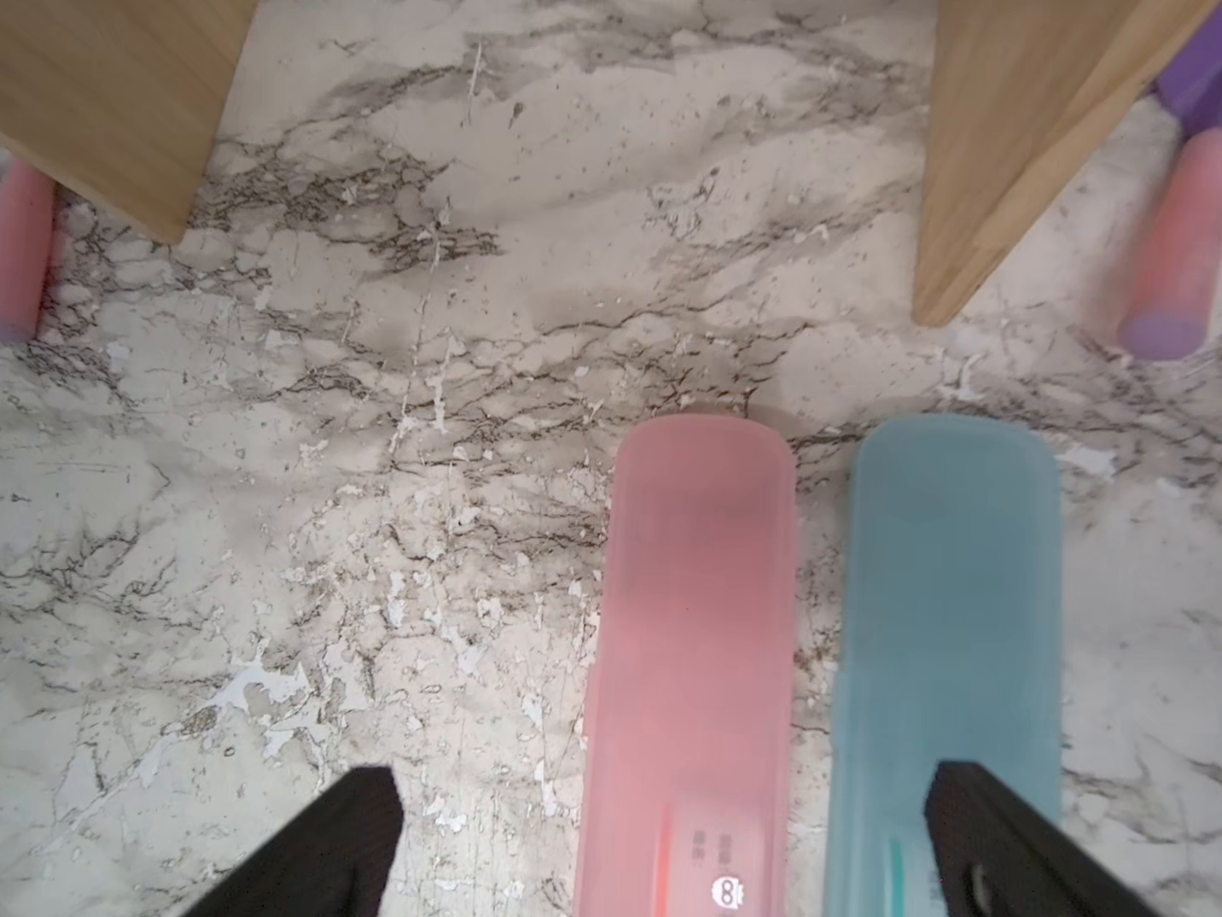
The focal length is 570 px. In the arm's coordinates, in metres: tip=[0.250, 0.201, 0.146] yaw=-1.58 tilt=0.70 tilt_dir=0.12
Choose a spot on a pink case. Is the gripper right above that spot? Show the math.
Pink case: at (689, 660)
Spot straight below the gripper: (684, 699)
Gap right in the image ≈ 0.002 m
Gap up in the image ≈ 0.013 m
Image right, in the arm's axes = (cos(yaw), sin(yaw)) = (cos(-1.58), sin(-1.58)) = (-0.009, -1.000)
Image up, in the arm's axes = (-sin(yaw), cos(yaw)) = (1.000, -0.009)
Move = gap right × image right + gap up × image up = 0.002 × (-0.009, -1.000) + 0.013 × (1.000, -0.009) = (0.013, -0.002) m
New position = tip + move = (0.250, 0.201) + (0.013, -0.002) = (0.263, 0.199) m
Distance to move = √(0.013² + (-0.002)²) = 0.013 m
Lined up (within 0.02 m)? 0.013 < 0.02, so yes
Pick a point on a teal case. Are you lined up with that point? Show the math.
Teal case: at (951, 609)
Spot straight below the gripper: (684, 699)
Gap right in the image ≈ 0.101 m
Gap up in the image ≈ 0.033 m
Image right, in the arm's axes = (cos(yaw), sin(yaw)) = (cos(-1.58), sin(-1.58)) = (-0.009, -1.000)
Image up, in the arm's axes = (-sin(yaw), cos(yaw)) = (1.000, -0.009)
Move = gap right × image right + gap up × image up = 0.101 × (-0.009, -1.000) + 0.033 × (1.000, -0.009) = (0.032, -0.101) m
New position = tip + move = (0.250, 0.201) + (0.032, -0.101) = (0.282, 0.100) m
Distance to move = √(0.032² + (-0.101)²) = 0.106 m
Lined up (within 0.02 m)? 0.106 ≥ 0.02, so no
